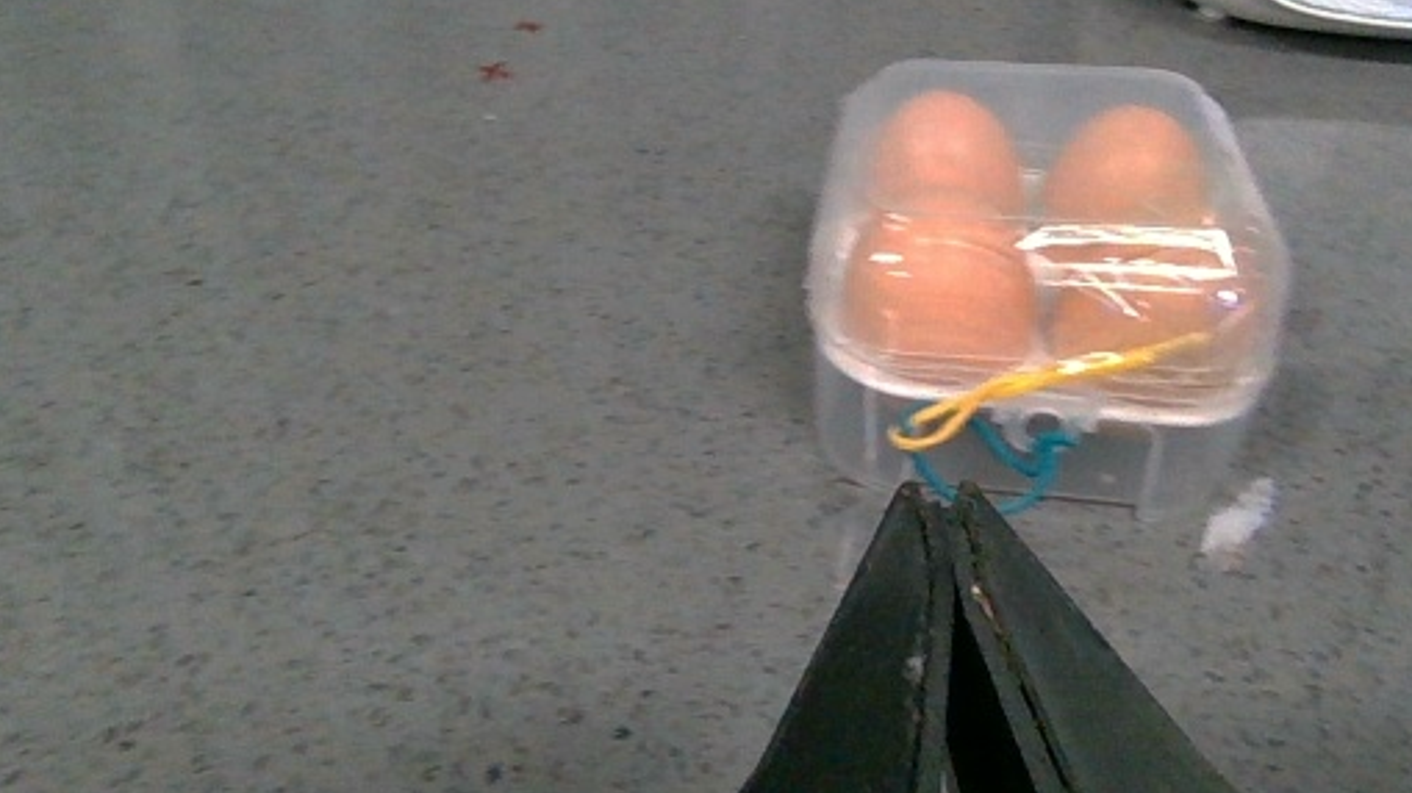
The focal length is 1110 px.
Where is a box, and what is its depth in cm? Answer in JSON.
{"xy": [1000, 275], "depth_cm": 22.6}
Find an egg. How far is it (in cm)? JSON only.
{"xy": [1130, 170], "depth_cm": 25.9}
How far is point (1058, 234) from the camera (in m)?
0.229
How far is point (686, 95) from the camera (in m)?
0.408
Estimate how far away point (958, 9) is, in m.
0.498
